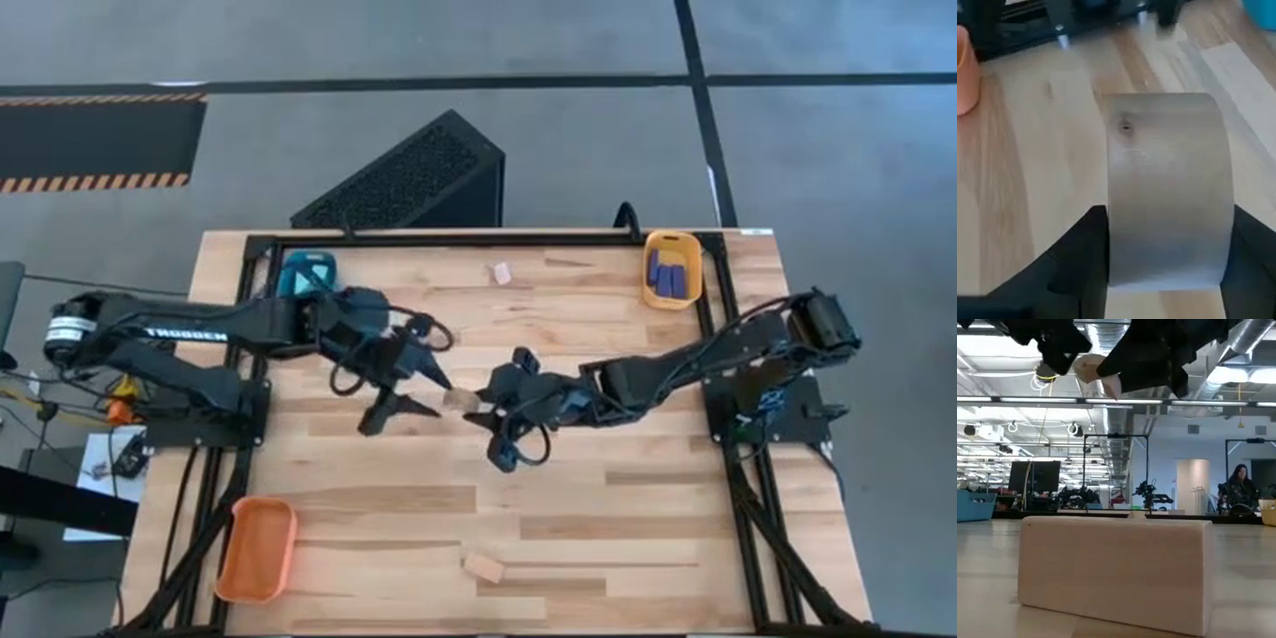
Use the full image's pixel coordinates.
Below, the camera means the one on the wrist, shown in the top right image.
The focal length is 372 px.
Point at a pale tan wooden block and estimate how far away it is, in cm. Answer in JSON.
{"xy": [1164, 184], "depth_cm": 9.1}
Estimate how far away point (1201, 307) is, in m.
0.26
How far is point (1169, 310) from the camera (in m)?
0.26
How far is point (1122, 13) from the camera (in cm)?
47.1
